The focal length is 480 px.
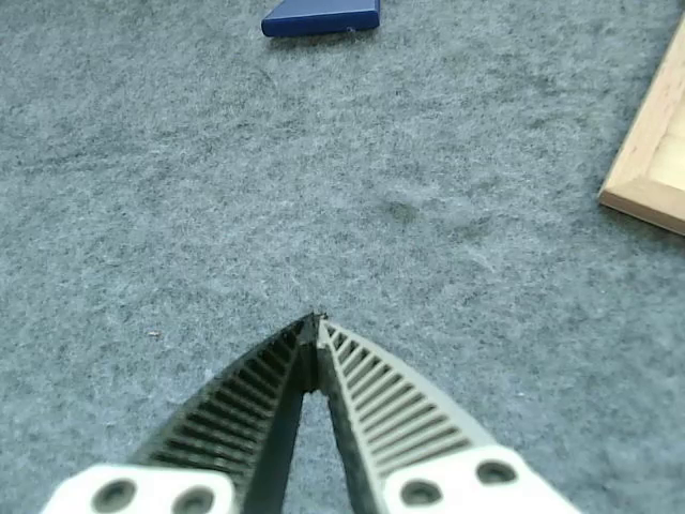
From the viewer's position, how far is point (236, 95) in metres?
0.198

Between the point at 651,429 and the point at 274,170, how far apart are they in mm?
146

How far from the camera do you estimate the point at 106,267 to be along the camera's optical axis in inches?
7.30

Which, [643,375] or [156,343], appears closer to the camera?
[643,375]

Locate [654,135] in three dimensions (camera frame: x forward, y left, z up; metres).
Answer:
(0.151, -0.097, 0.038)

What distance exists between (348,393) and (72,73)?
8.10 inches

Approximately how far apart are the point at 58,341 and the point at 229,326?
6.7cm

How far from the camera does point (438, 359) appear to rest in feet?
0.497

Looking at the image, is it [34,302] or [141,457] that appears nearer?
[141,457]

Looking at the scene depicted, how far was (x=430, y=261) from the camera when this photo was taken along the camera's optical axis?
0.161 metres

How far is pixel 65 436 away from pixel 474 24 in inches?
8.31

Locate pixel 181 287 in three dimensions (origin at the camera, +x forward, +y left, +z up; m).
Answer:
(0.176, 0.058, -0.011)

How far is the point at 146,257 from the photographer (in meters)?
0.183

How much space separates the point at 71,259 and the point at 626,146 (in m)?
0.201

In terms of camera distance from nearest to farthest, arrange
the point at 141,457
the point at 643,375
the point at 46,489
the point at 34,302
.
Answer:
1. the point at 141,457
2. the point at 643,375
3. the point at 46,489
4. the point at 34,302

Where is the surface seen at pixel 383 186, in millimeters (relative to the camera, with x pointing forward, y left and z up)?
(173, -15, 25)

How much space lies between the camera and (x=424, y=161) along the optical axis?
17.3 centimetres

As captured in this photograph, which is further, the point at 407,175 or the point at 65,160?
the point at 65,160

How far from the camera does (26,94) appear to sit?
22.2 cm

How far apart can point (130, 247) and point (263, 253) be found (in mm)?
54

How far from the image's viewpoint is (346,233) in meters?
0.170

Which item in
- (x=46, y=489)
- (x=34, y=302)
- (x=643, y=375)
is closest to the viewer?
(x=643, y=375)

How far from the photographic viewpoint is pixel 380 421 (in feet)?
0.297
